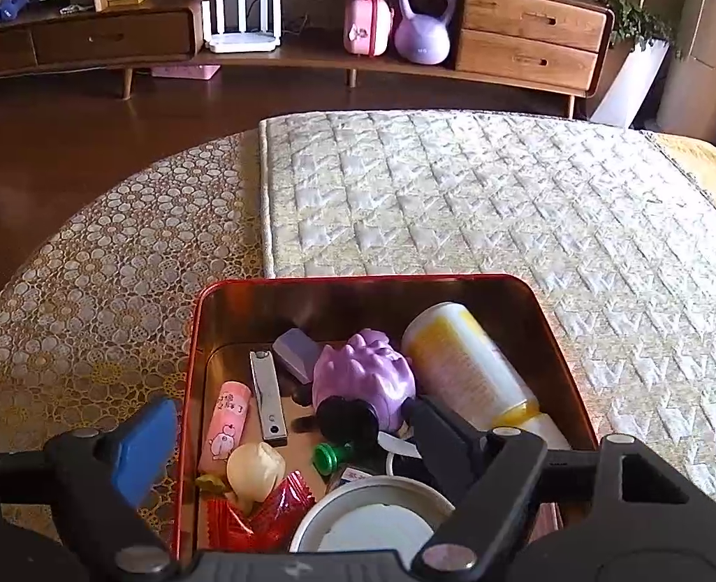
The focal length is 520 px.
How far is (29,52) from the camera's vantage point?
4.543 feet

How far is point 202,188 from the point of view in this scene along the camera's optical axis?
17.17 inches

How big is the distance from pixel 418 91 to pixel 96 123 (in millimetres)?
1094

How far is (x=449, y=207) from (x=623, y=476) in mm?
374

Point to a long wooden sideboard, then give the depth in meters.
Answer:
(258, 22), 1.592 meters

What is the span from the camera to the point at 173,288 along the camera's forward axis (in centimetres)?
34.8

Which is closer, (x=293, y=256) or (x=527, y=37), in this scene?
(x=293, y=256)

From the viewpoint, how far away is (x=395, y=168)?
0.467 meters

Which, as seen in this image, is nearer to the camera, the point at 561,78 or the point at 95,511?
the point at 95,511

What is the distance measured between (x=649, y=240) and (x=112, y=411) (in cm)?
46.6

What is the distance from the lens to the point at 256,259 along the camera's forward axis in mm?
377

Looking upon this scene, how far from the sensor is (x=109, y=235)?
1.253ft

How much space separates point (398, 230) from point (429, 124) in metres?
0.177

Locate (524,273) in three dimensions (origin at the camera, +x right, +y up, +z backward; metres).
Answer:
(0.128, 0.013, -0.388)

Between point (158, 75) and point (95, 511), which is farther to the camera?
point (158, 75)

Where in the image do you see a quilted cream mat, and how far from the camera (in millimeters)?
(547, 234), 429 millimeters

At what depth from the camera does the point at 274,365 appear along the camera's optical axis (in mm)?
289

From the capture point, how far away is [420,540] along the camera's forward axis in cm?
20.2

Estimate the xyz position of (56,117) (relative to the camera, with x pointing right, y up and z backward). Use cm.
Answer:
(-102.2, 60.1, -150.9)

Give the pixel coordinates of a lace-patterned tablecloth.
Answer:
(107, 288)
